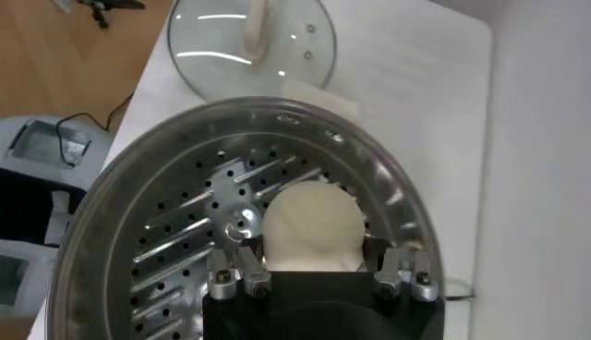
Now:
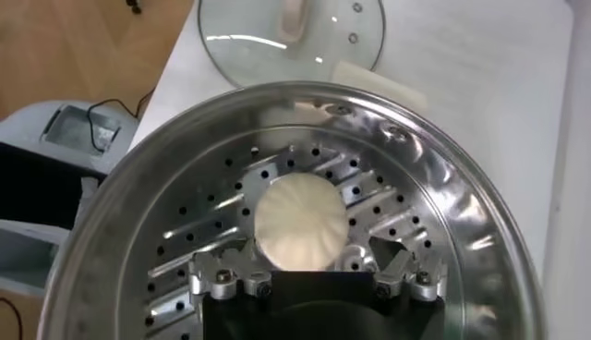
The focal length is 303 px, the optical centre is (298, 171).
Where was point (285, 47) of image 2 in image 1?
[249, 62]
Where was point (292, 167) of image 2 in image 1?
[253, 167]
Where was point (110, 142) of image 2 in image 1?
[81, 156]
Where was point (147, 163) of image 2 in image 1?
[130, 166]
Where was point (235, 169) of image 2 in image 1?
[204, 170]
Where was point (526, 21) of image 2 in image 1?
[455, 38]
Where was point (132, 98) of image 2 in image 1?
[102, 112]
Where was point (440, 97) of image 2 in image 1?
[385, 104]
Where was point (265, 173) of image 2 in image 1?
[230, 172]
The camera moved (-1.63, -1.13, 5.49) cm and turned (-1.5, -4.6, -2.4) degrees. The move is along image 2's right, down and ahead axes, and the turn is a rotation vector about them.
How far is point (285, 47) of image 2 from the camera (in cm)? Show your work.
In image 1: (249, 62)
Lens distortion: small
Without the rotation = (249, 62) rotated by (1.5, 4.6, 2.4) degrees = (278, 53)
Shift in x = 278 − 285 = -7 px, too small to triangulate
Depth by eye ≈ 45.1 cm
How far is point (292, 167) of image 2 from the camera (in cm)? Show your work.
In image 1: (253, 167)
Lens distortion: small
Without the rotation = (253, 167) rotated by (1.5, 4.6, 2.4) degrees = (278, 158)
Shift in x = 278 − 292 = -14 px
Pixels from centre = 278 − 298 = -20 px
Depth = (focal length × move right − pixels from centre × move ahead) / shift = (303 × (-1.63) − (-20) × 5.49) / (-14) = (-493.89 − (-109.8)) / (-14) = -384.09 / (-14) = 27.4 cm
